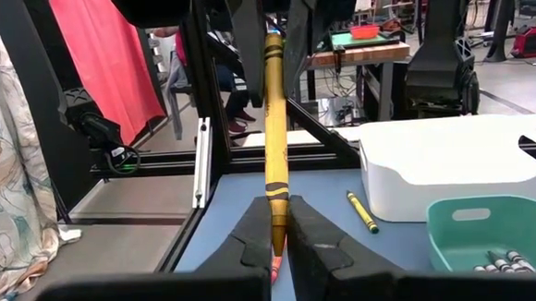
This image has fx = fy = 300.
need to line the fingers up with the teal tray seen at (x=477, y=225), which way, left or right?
Right
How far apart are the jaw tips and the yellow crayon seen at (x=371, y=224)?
Roughly 285 millimeters
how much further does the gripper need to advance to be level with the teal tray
Roughly 159 millimeters
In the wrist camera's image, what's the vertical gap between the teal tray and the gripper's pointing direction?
Down 104 millimeters
